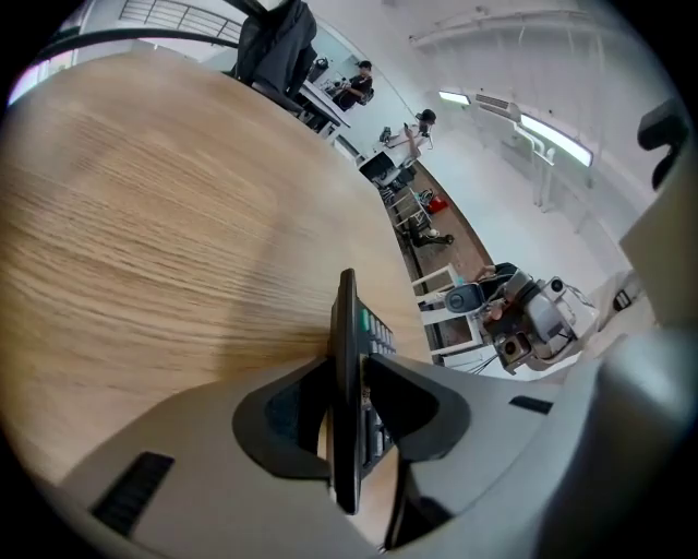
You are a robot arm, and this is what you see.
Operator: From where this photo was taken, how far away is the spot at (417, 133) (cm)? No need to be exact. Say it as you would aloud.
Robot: one hundred fifty-nine centimetres
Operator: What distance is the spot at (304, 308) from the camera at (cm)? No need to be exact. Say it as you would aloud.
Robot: fourteen centimetres
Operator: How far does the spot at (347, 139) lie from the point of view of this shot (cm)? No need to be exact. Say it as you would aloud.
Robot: four hundred one centimetres
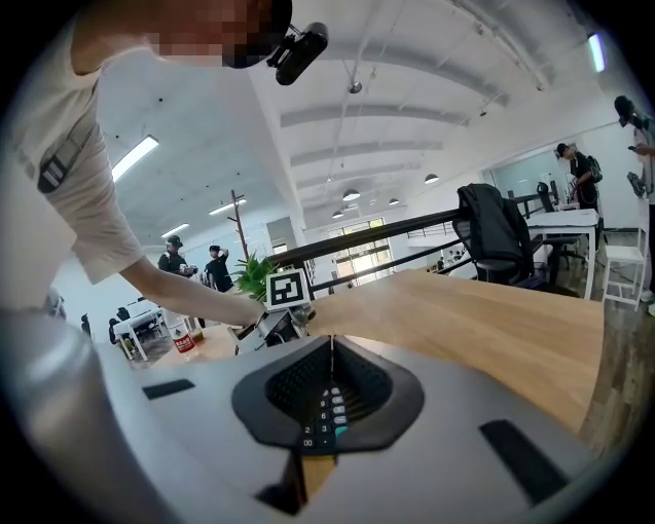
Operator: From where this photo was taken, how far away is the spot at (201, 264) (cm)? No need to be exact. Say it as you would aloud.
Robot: five hundred thirty-six centimetres
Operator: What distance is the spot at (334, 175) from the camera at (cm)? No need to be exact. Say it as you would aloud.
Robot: five hundred thirty-eight centimetres
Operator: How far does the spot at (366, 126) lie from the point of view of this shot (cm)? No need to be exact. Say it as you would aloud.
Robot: three hundred twenty centimetres
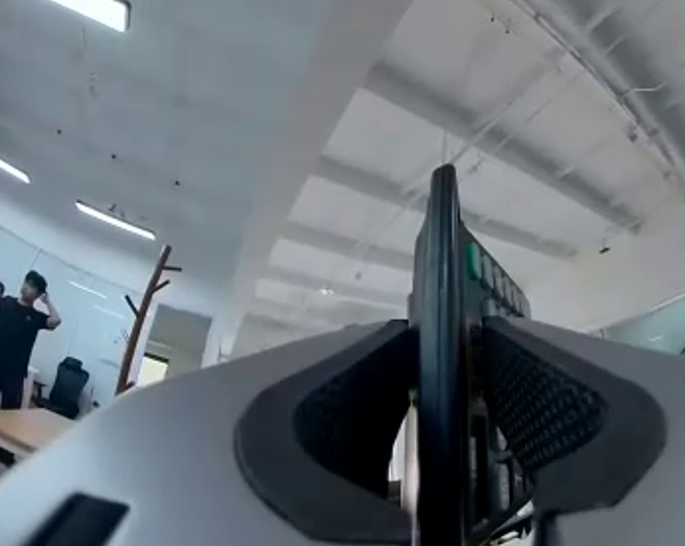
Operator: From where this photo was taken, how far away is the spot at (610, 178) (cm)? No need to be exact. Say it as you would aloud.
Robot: two hundred eighty-three centimetres
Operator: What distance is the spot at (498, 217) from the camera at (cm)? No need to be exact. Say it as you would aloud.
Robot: four hundred nine centimetres
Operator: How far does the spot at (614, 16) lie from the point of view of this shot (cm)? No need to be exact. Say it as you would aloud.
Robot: one hundred four centimetres
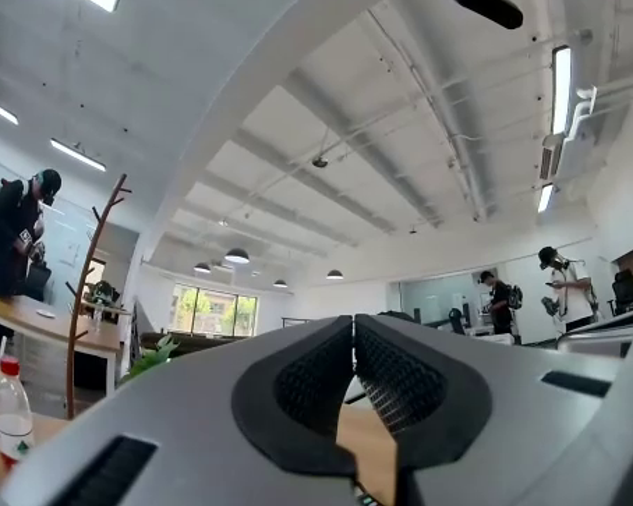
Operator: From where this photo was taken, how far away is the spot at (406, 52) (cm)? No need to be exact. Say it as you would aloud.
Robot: one hundred thirty-five centimetres
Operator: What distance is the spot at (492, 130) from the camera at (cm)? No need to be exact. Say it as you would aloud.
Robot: two hundred six centimetres
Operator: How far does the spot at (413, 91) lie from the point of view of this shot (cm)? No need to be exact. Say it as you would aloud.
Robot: one hundred seventy-eight centimetres
